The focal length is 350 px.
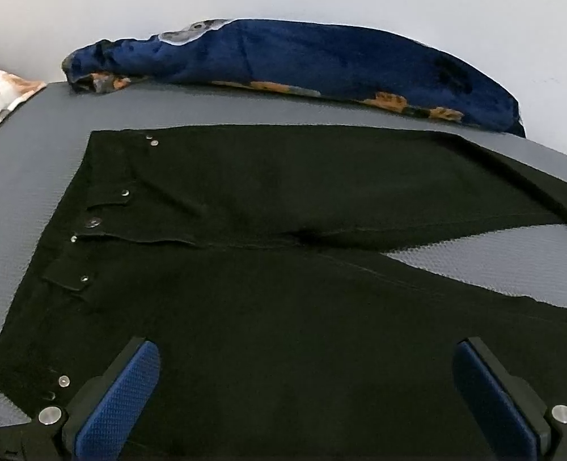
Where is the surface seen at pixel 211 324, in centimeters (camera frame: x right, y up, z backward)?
(-6.0, -7.6, -27.4)

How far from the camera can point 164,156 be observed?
1.333 ft

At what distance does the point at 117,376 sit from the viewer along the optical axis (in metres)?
0.084

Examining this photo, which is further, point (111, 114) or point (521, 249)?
point (111, 114)

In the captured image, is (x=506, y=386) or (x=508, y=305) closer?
(x=506, y=386)

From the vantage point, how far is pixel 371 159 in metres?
0.431

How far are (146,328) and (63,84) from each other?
2.032ft

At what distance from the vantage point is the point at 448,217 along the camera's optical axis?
372 mm

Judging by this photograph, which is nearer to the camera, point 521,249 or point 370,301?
point 370,301

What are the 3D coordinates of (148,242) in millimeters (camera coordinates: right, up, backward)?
(-131, -11, -321)

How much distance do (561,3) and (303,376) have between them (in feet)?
2.355

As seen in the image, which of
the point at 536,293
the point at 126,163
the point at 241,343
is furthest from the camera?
the point at 126,163

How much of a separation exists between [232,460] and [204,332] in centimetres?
10.4

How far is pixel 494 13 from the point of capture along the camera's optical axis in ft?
1.430

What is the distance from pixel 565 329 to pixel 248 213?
36.6cm

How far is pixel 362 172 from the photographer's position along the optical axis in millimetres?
410

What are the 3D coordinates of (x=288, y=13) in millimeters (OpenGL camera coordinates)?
(3, 377, -524)

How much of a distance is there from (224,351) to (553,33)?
0.726m

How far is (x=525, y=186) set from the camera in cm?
42.0

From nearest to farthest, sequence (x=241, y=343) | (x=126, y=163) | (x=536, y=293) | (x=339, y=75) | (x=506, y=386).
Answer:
(x=506, y=386) < (x=241, y=343) < (x=536, y=293) < (x=126, y=163) < (x=339, y=75)

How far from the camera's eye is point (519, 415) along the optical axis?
0.062 meters

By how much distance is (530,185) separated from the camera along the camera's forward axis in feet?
1.361

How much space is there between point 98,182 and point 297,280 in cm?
26.1
